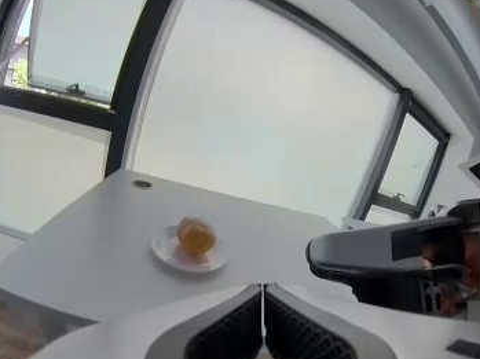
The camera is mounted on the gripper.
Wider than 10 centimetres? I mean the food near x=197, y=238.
Nope
